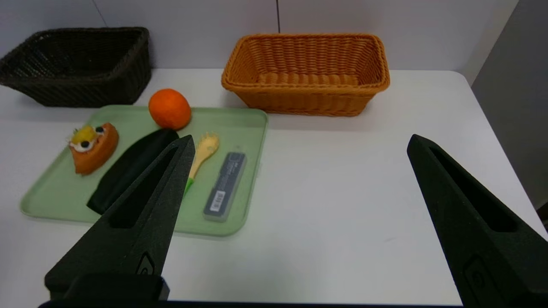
physical length of the basket near (x=297, y=74)	29 centimetres
the orange near (x=168, y=104) width (real)	8 centimetres
sensor-to-basket near (x=297, y=74) distance	62 centimetres
